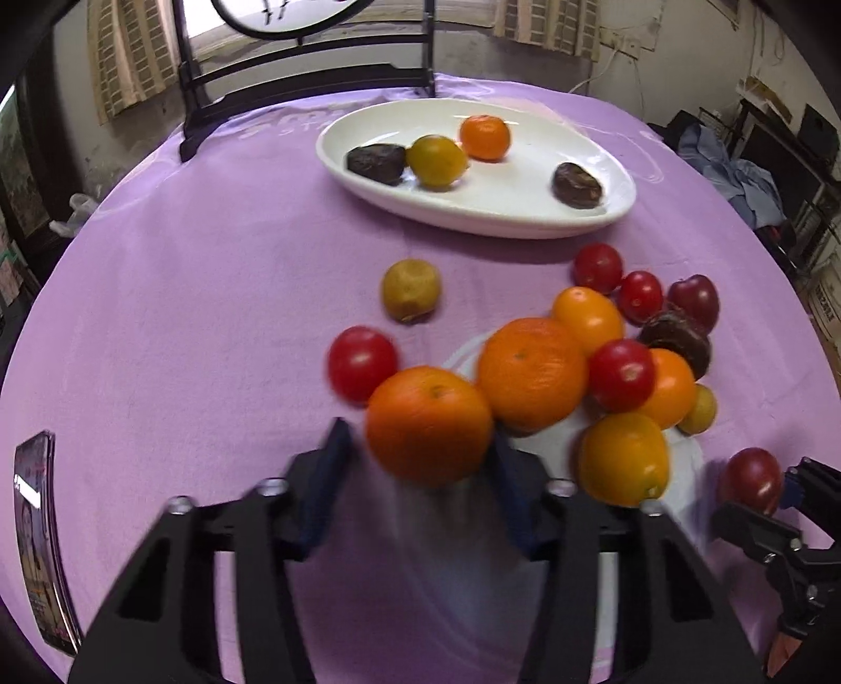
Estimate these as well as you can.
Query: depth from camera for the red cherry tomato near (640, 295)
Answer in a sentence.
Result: The scene depth at the red cherry tomato near (640, 295) is 14.4 cm.
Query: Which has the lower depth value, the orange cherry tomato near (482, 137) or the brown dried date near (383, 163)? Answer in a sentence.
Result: Of the orange cherry tomato near (482, 137) and the brown dried date near (383, 163), the one in front from the camera's view is the brown dried date.
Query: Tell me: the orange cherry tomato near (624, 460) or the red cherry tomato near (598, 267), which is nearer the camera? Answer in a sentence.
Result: Of the red cherry tomato near (598, 267) and the orange cherry tomato near (624, 460), the one nearer the lens is the orange cherry tomato.
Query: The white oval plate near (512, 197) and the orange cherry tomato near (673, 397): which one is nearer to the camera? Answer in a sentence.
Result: In this photo, of the white oval plate near (512, 197) and the orange cherry tomato near (673, 397), the one closer to the camera is the orange cherry tomato.
